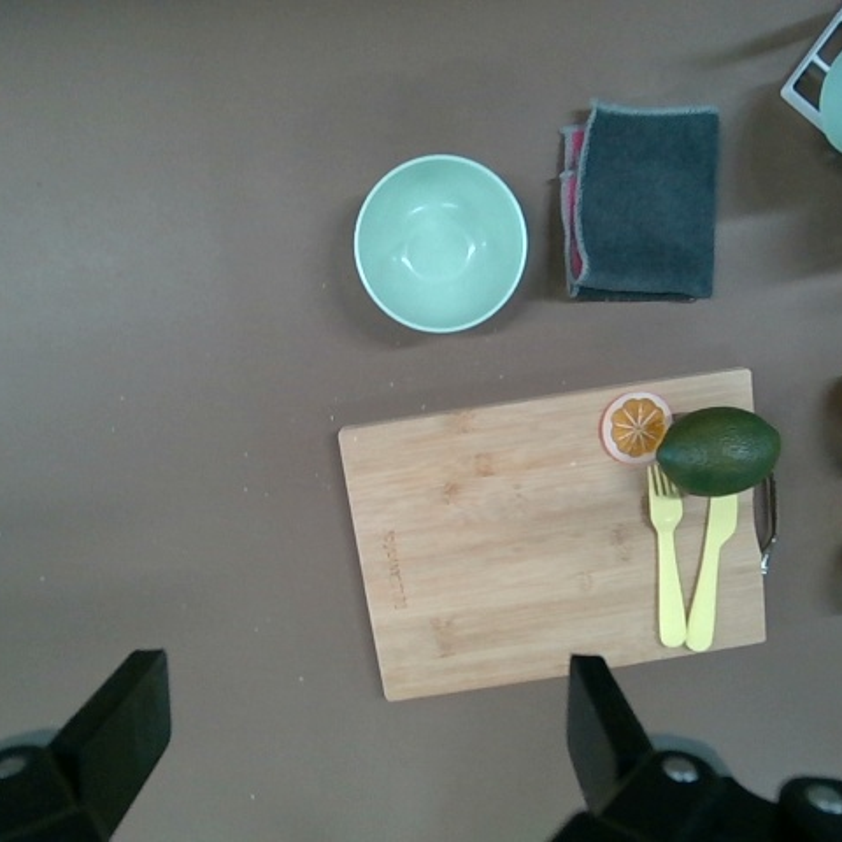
in-hand camera vertical offset from the gripper axis to the grey cloth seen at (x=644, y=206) - 18 cm up
the orange slice distance (gripper tips) - 41 cm
TCP lateral offset to the grey cloth - 18 cm right
TCP advance needed to reach the grey cloth - 36 cm
